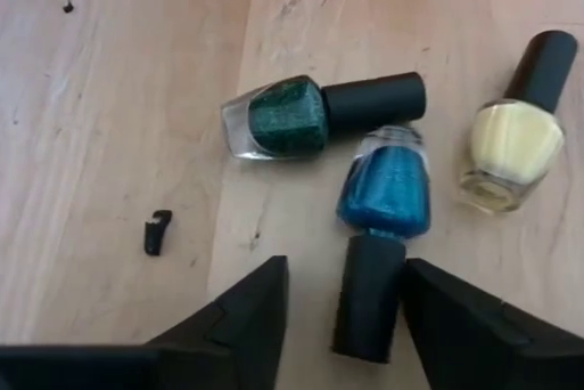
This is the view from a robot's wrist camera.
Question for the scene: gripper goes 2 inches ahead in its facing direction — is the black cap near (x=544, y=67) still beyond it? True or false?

False

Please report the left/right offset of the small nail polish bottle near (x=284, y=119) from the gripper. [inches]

Left 0.7 inches

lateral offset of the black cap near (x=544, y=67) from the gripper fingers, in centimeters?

Right 5.8 centimeters

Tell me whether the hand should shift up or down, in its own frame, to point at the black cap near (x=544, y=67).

Up

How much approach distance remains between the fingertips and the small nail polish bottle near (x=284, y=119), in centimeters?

1.0 centimeters

